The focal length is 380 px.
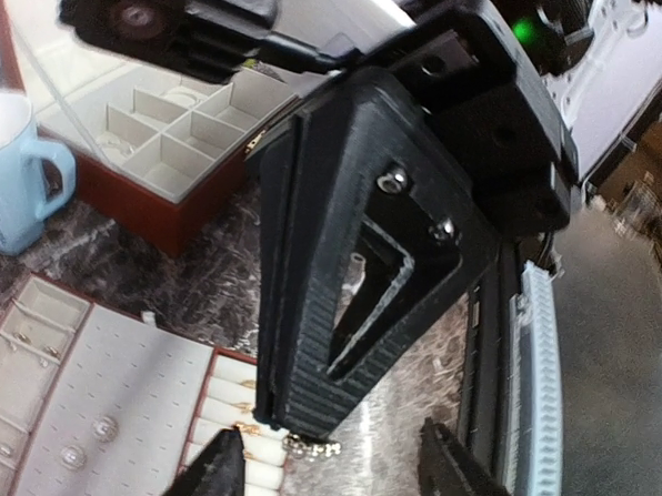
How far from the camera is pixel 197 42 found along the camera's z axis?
7.8 cm

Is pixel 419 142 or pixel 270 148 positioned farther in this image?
pixel 270 148

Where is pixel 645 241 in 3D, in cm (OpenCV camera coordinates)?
(72.8, -1.3, 67.3)

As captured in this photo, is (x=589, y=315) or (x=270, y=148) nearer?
(x=270, y=148)

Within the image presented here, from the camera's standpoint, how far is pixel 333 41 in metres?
0.10

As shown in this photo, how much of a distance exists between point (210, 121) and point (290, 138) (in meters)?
0.30

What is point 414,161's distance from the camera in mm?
90

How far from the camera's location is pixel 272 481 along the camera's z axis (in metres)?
0.19

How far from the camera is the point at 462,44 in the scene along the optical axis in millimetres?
79

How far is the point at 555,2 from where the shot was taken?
0.14 meters

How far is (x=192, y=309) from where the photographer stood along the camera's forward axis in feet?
0.89

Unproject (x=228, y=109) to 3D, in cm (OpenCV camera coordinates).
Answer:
(-12.4, -16.8, 43.1)

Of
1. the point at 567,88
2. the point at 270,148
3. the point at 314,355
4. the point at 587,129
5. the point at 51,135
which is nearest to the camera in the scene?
the point at 314,355

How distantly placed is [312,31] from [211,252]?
23.7 cm

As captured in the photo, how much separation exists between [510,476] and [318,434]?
27.2 cm

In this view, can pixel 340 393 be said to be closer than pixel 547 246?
Yes

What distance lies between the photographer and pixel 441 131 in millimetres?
94

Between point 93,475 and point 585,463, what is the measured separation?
0.41m

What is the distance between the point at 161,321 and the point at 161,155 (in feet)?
0.56

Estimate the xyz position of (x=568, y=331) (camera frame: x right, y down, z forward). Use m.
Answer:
(0.283, 0.100, 0.387)

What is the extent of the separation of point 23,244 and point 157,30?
10.20 inches

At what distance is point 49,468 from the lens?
0.485ft

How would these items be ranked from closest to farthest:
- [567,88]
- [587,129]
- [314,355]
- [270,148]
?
[314,355]
[270,148]
[567,88]
[587,129]
